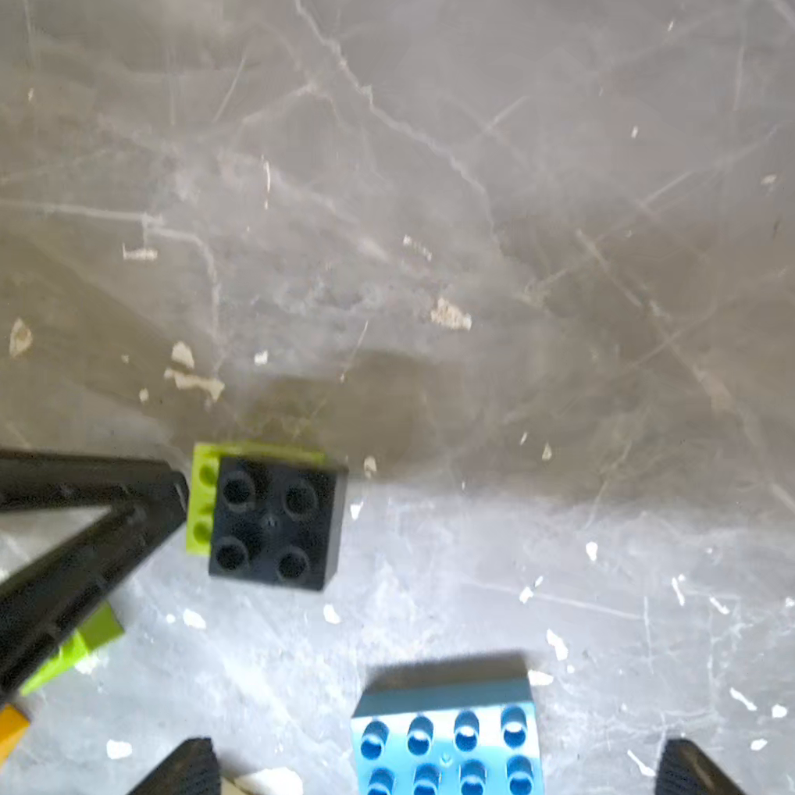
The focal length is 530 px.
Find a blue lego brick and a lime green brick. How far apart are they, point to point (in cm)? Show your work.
Blue lego brick: at (444, 743), depth ≈ 18.3 cm
Lime green brick: at (194, 508), depth ≈ 16.7 cm
Difference across the image ≈ 11.1 cm
Depth difference = 18.3 - 16.7 = 1.6 cm
Total distance = sqrt(difference across the image^2 + depth difference^2) = sqrt(11.1^2 + 1.6^2) = 11.2 cm
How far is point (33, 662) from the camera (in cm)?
13.6
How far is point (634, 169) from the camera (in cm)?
18.9
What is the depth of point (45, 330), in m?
0.207
